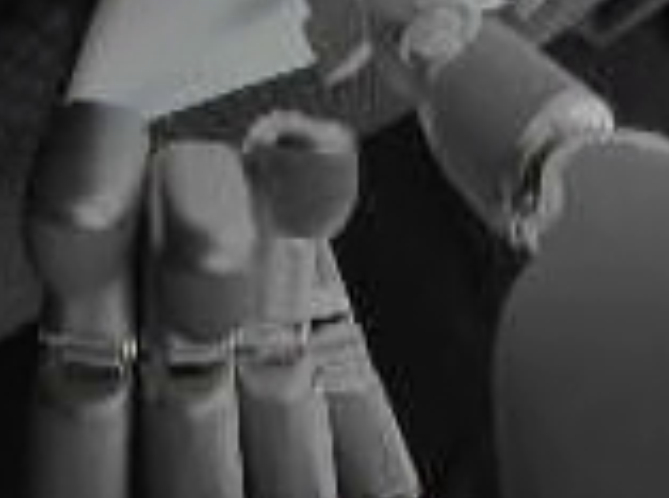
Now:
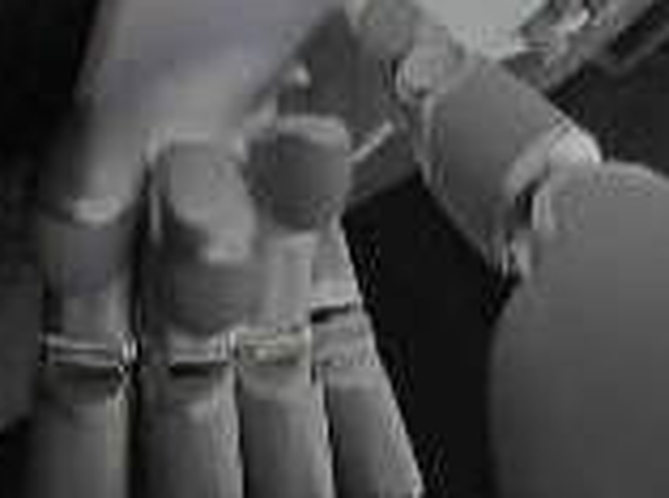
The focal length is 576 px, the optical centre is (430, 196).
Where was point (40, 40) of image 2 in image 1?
out of view
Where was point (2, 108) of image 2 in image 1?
[34, 7]
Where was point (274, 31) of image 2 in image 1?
out of view
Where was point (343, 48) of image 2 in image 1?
out of view
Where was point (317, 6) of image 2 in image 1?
out of view
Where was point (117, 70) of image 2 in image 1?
out of view
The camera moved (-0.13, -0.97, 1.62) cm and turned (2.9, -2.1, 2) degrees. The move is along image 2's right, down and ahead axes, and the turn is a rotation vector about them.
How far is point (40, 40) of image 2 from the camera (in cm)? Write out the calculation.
Match in image 1: out of view, so can't triangulate
Estimated depth ≈ 7.6 cm
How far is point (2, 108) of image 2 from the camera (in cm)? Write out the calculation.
Match in image 1: (34, 7)
Lens distortion: too large to triangulate
Estimated depth ≈ 8.0 cm
